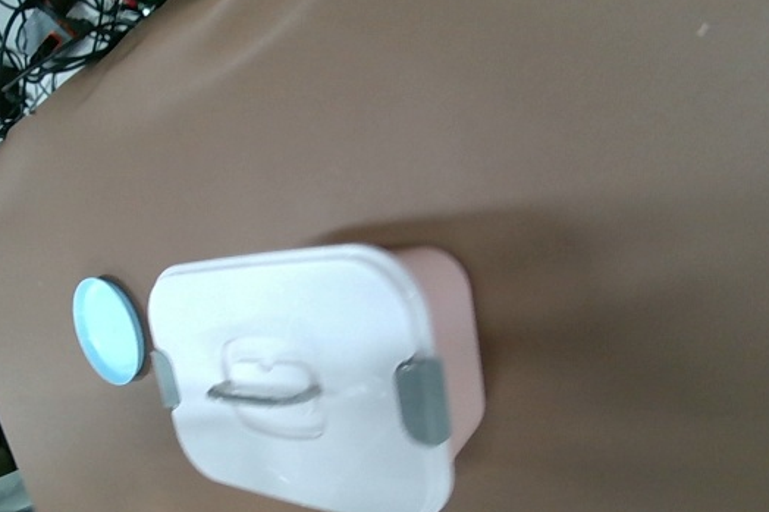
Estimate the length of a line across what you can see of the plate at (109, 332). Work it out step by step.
Actual span ≈ 18.4 cm
Opposite edges: (91, 278), (126, 384)
Span in the image = √((126 − 91)² + (384 − 278)²) = 112 px
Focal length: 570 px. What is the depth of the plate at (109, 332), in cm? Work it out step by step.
Depth = focal length × actual span / span in the image = 570 × 18.4 / 112 = 93.6 cm
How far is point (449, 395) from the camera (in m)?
0.456
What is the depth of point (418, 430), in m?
0.423
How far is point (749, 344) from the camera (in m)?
0.411
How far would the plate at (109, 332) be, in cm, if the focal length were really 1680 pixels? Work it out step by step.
Depth = focal length × actual span / span in the image = 1680 × 18.4 / 112 = 276.0 cm
